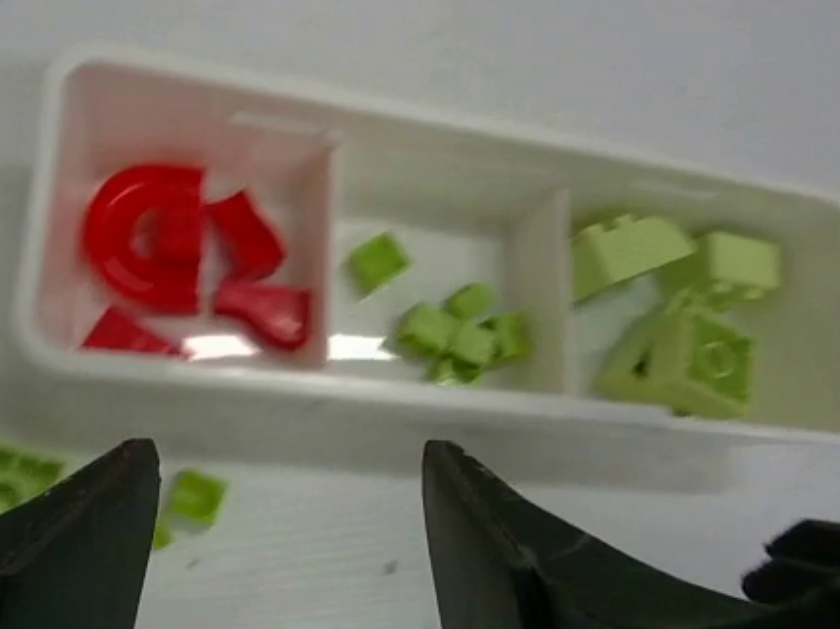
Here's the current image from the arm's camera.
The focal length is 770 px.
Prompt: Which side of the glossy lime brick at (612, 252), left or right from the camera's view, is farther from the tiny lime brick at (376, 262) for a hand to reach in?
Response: right

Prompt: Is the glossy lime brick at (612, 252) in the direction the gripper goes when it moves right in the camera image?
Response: yes

